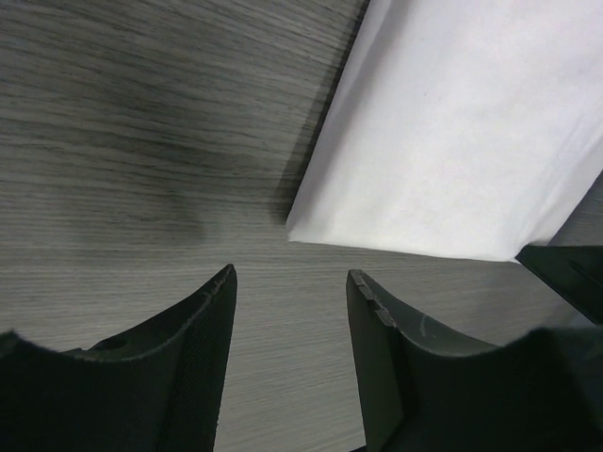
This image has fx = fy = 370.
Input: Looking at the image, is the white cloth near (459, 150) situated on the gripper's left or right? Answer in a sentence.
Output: Relative to the gripper, the white cloth is on the right.
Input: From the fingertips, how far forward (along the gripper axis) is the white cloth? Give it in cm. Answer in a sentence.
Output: Measured along the approach axis, the fingertips are short of the white cloth by 7.3 cm.
